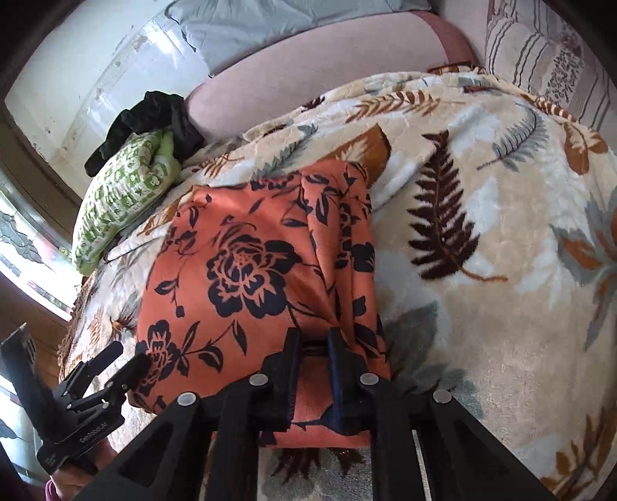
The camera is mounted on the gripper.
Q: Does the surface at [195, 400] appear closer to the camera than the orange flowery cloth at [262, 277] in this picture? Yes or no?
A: yes
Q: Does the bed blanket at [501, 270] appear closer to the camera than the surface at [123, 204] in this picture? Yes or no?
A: yes
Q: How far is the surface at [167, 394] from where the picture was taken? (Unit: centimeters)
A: 12.9 centimeters
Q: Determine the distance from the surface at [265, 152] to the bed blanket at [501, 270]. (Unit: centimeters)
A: 39.1 centimeters
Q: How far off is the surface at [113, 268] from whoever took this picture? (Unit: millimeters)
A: 470 millimeters
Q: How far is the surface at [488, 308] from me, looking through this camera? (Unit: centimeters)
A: 12.9 centimeters
